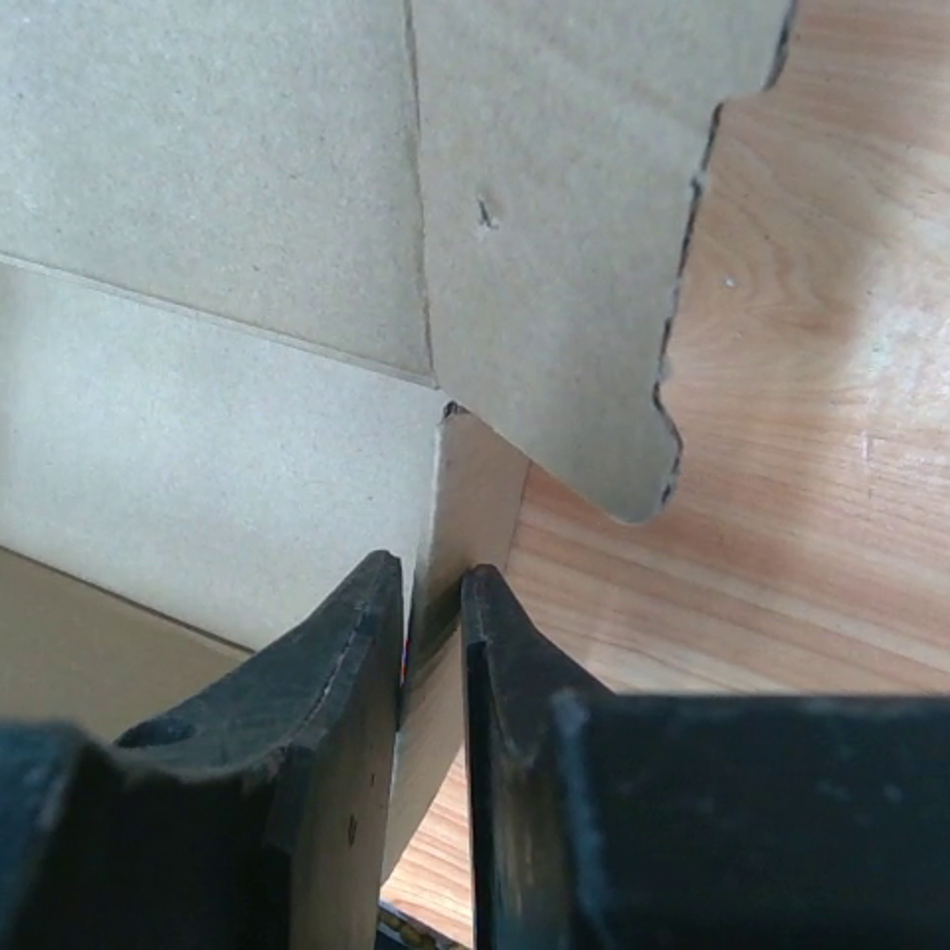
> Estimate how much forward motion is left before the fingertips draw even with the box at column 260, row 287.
1.6 centimeters
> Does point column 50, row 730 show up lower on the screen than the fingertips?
Yes
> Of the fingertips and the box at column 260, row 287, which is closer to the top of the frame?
The box at column 260, row 287
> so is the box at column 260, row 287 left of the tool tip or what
Yes
